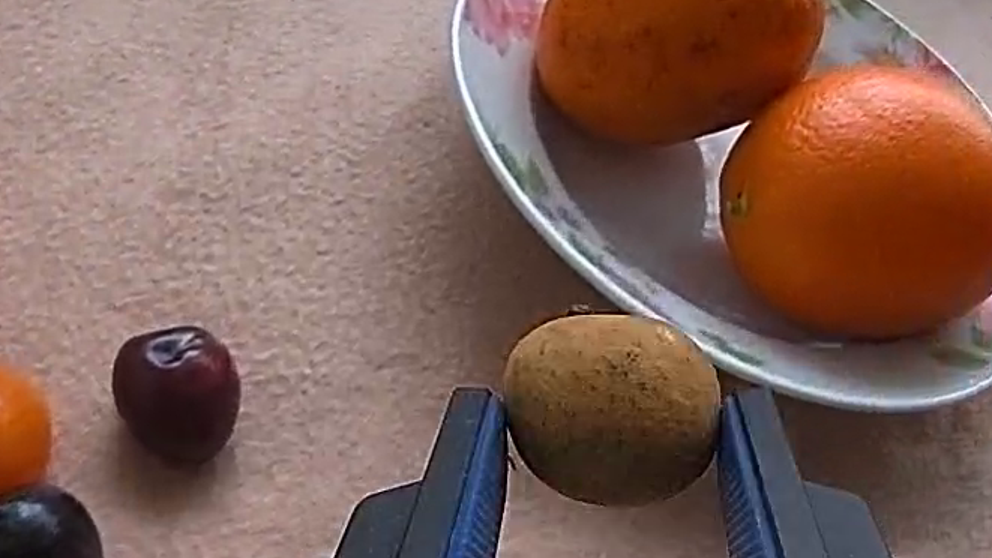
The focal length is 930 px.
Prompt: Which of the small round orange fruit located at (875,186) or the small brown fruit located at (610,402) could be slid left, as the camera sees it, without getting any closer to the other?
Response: the small brown fruit

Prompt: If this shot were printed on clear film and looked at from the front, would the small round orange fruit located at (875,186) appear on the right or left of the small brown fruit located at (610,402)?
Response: right

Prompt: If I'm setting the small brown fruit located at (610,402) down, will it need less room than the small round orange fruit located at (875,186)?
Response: yes

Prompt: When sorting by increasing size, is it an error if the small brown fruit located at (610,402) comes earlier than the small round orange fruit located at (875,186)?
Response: no

